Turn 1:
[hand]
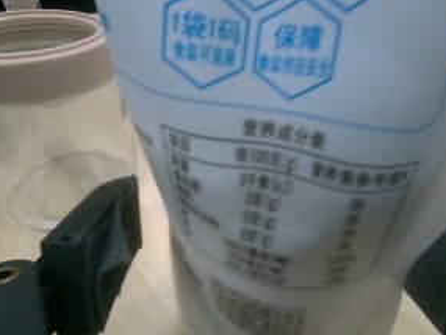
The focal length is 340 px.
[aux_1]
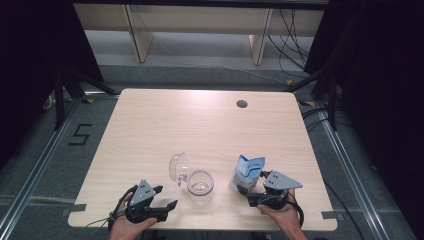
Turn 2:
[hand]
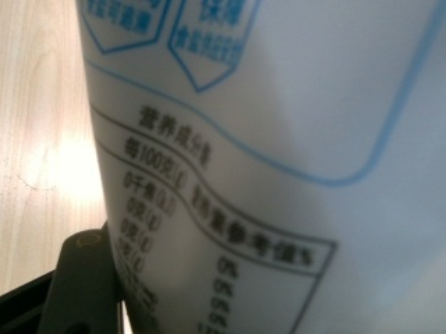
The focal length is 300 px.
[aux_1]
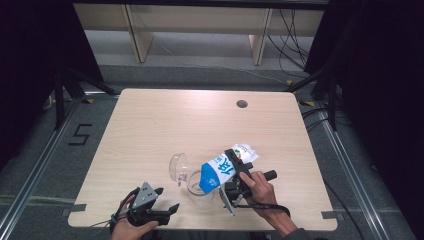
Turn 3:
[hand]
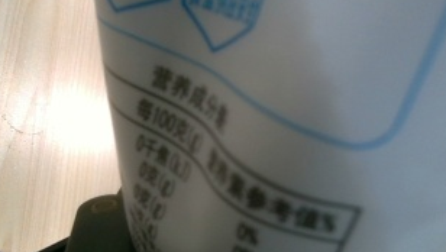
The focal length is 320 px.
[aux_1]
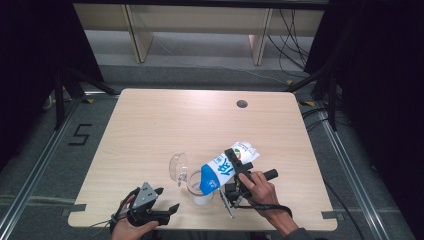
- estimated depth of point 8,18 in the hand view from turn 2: 153 millimetres
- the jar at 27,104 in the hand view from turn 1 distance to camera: 135 millimetres
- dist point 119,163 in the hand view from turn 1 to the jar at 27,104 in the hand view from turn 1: 56 millimetres
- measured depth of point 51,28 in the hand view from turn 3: 196 millimetres
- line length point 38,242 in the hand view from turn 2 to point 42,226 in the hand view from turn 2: 11 millimetres
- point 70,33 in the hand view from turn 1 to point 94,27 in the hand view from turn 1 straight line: 21 millimetres
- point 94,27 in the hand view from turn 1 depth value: 165 millimetres
